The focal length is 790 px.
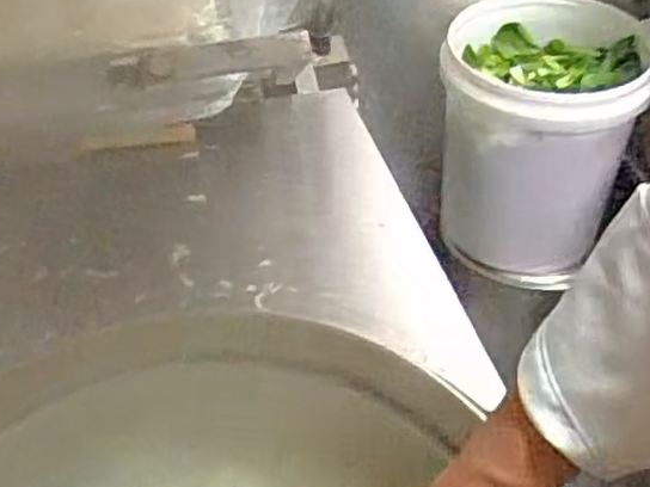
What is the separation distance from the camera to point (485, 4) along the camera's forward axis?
125.5cm

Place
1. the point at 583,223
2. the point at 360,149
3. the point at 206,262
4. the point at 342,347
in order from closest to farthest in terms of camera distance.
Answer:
the point at 342,347
the point at 206,262
the point at 360,149
the point at 583,223

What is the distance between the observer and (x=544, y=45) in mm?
1317

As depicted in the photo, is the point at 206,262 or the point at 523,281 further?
the point at 523,281

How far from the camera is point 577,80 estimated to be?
1.226 metres

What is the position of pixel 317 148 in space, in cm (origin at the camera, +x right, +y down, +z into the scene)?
(-0.9, -10.8, 89.3)

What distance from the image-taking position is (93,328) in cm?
64.0

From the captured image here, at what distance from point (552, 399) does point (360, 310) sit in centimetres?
28.7

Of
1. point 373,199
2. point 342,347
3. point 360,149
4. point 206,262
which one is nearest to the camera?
point 342,347

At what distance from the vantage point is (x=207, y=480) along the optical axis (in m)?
0.758

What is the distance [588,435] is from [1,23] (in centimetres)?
69.1

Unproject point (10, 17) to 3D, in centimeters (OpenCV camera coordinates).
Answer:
(-32.3, -23.2, 78.3)

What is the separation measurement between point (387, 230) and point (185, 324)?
0.696ft

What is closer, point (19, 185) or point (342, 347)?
point (342, 347)

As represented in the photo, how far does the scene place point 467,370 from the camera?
58.4 centimetres

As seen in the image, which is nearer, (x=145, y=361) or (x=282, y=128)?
(x=145, y=361)

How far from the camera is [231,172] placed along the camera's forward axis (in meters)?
0.848

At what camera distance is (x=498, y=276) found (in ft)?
4.558

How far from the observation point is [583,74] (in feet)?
3.998

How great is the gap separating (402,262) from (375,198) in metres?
0.111

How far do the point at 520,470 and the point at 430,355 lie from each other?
0.231 m

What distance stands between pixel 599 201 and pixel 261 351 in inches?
32.09

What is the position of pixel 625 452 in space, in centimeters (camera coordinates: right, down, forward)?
(13.5, 9.4, 36.9)
